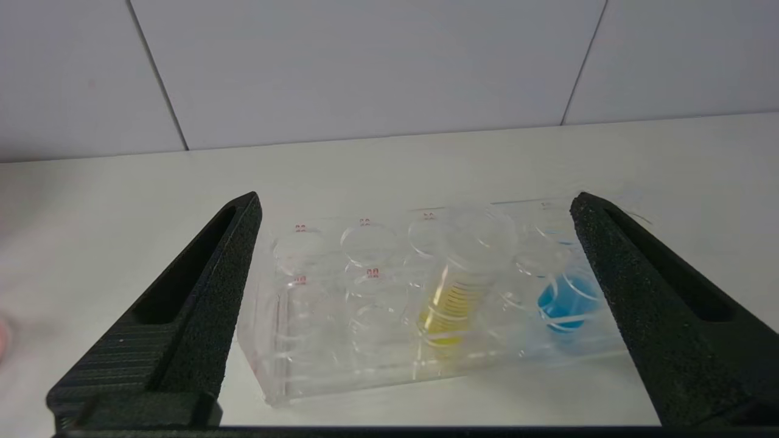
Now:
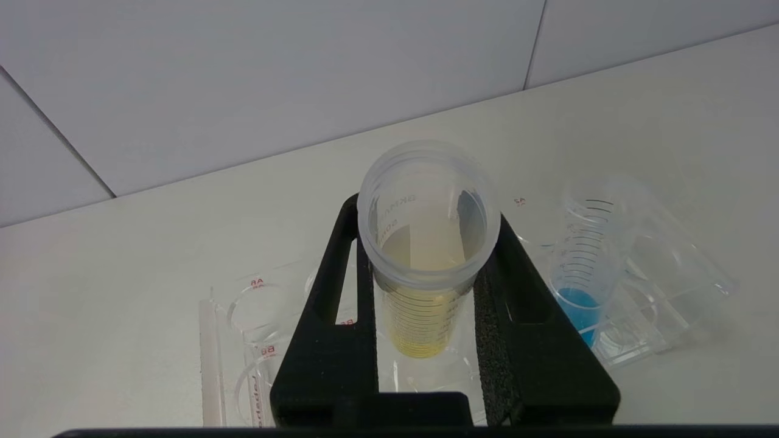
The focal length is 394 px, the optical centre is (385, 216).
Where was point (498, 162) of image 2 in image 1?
[524, 172]
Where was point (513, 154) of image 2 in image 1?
[538, 168]
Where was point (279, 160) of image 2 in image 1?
[332, 142]
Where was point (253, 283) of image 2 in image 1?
[297, 227]
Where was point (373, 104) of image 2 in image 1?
[421, 108]
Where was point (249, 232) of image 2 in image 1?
[298, 191]
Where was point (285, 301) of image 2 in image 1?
[319, 247]
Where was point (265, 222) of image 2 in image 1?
[312, 186]
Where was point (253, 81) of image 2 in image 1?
[326, 69]
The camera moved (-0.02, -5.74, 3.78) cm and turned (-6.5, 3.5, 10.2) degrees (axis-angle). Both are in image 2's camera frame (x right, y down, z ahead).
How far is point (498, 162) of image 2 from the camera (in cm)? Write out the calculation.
Same point in image 1: (524, 172)
Lens distortion: small
Corrected for the turn = (524, 172) rotated by (6.5, -3.5, -10.2) degrees = (486, 105)
Shift in y = 105 - 162 = -57 px
Pixels from centre = 105 - 216 = -111 px
Depth = (focal length * move down - pixels from centre * move ahead) / shift = (394 * (-5.74) - (-111) * 3.78) / (-57) = (-2261.56 - (-419.58)) / (-57) = -1841.98 / (-57) = 32.3 cm
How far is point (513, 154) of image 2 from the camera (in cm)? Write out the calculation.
Same point in image 1: (538, 168)
Lens distortion: small
Corrected for the turn = (538, 168) rotated by (6.5, -3.5, -10.2) degrees = (499, 99)
Shift in y = 99 - 154 = -55 px
Pixels from centre = 99 - 216 = -117 px
Depth = (focal length * move down - pixels from centre * move ahead) / shift = (394 * (-5.74) - (-117) * 3.78) / (-55) = (-2261.56 - (-442.26)) / (-55) = -1819.3 / (-55) = 33.1 cm
